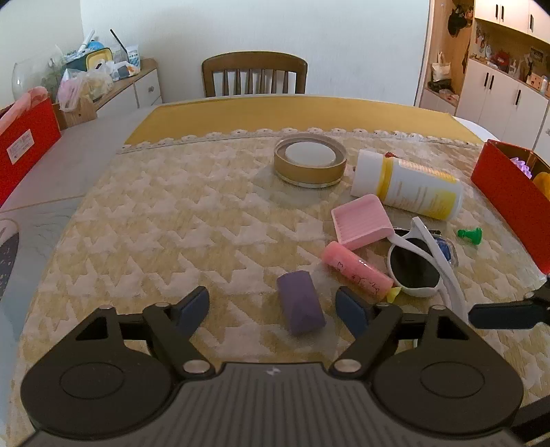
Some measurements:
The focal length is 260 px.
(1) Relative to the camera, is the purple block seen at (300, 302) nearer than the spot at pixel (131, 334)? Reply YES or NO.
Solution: NO
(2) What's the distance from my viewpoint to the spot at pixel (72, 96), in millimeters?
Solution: 396 mm
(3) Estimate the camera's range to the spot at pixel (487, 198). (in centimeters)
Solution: 24.4 cm
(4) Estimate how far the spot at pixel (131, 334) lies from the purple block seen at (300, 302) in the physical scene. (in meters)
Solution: 0.096 m
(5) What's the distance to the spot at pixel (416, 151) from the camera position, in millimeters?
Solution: 314 mm
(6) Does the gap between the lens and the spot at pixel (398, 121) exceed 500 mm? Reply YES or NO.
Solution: NO
